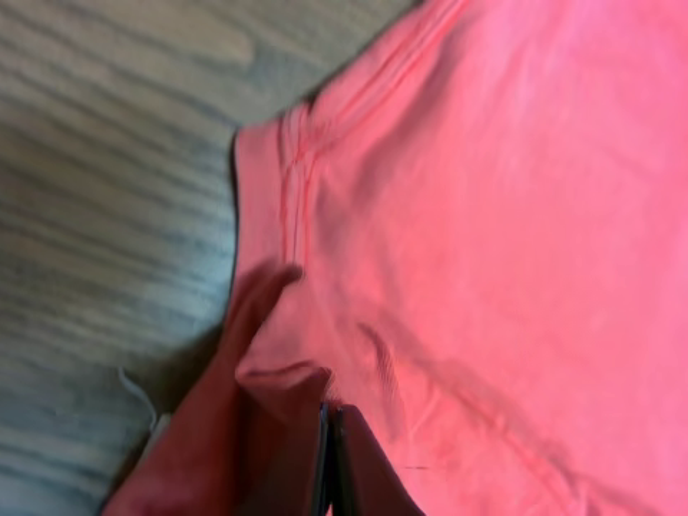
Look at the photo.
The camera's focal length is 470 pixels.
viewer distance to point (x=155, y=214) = 128 millimeters
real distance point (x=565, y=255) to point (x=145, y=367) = 153 millimeters
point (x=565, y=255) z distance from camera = 181 millimeters
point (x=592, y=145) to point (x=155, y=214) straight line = 166 millimeters
